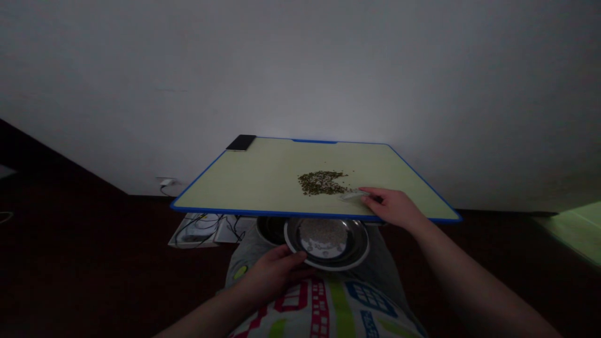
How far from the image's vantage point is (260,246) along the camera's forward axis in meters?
0.385

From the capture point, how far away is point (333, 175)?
436mm

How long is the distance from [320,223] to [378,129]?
21.33 inches

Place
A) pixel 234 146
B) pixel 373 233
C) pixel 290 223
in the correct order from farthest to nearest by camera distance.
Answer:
pixel 234 146, pixel 373 233, pixel 290 223

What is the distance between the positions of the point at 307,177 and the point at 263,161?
16.7cm

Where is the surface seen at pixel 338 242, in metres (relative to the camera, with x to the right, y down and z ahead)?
(0.079, 0.216, 0.336)

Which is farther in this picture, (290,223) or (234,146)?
(234,146)

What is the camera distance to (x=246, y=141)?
57.3 cm

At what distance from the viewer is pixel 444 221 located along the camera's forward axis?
0.341m

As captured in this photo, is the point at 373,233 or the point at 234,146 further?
the point at 234,146

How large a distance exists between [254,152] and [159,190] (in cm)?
81.0

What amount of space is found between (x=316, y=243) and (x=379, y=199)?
0.613ft

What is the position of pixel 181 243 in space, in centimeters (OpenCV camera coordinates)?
(-62.2, 50.0, 76.6)

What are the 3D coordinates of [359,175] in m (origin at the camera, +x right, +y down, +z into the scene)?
(0.167, 0.021, 0.446)

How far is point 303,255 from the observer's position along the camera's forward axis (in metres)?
0.255

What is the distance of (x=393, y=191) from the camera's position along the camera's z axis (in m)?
0.294

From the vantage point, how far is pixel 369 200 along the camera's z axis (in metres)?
0.325

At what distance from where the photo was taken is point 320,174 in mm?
434

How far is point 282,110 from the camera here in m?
0.597

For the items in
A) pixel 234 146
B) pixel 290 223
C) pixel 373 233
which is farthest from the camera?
pixel 234 146

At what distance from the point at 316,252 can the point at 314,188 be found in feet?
0.596

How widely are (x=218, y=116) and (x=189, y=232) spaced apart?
0.872 m
